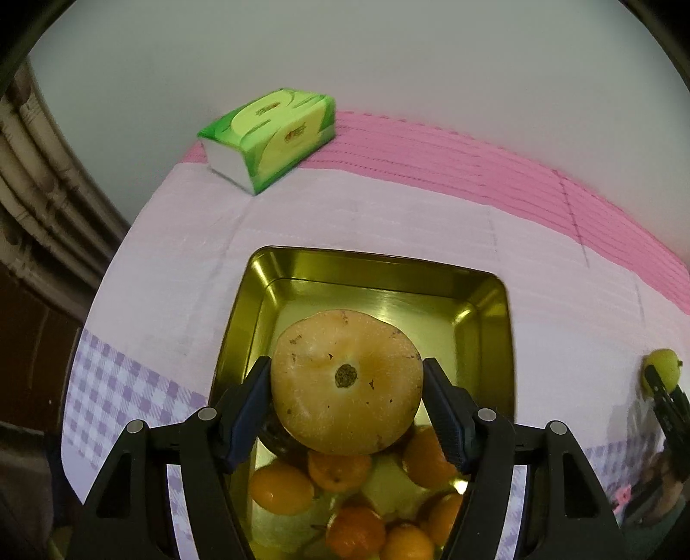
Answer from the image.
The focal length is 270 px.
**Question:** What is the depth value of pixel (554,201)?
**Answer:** 26.4 cm.

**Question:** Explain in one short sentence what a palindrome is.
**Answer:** A palindrome is a word or phrase that reads the same forwards and backwards.

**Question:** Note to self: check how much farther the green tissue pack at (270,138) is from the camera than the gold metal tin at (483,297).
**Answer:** 3.8 cm.

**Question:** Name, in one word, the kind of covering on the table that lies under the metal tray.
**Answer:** Tablecloth

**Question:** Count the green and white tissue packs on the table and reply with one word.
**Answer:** One

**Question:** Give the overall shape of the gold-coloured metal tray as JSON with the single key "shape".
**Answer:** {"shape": "rectangular"}

